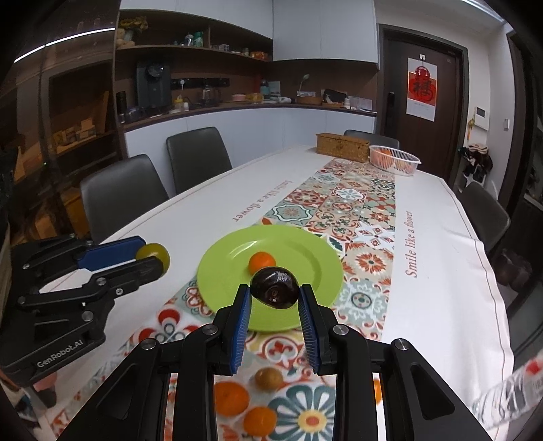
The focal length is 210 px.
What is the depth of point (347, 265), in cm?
33.9
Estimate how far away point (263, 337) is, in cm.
23.5
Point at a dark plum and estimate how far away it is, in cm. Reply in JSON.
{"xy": [274, 285], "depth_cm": 11.5}
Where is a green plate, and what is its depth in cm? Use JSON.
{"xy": [297, 250], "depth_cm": 36.0}
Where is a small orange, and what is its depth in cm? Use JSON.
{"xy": [230, 395], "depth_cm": 15.0}
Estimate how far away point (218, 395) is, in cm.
15.0
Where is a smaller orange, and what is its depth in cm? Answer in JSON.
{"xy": [261, 259], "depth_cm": 30.3}
